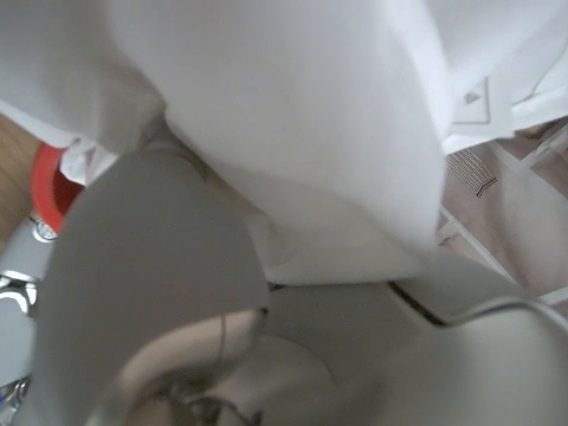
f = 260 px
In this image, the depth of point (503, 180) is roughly 57 centimeters.
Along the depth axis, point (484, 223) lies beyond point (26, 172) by 49 centimeters.
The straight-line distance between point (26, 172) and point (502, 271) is 81 centimeters.
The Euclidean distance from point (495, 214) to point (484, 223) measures 3 centimeters.
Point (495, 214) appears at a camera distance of 61 centimeters.
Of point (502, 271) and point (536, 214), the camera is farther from point (502, 271).
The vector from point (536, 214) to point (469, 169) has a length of 13 centimeters.
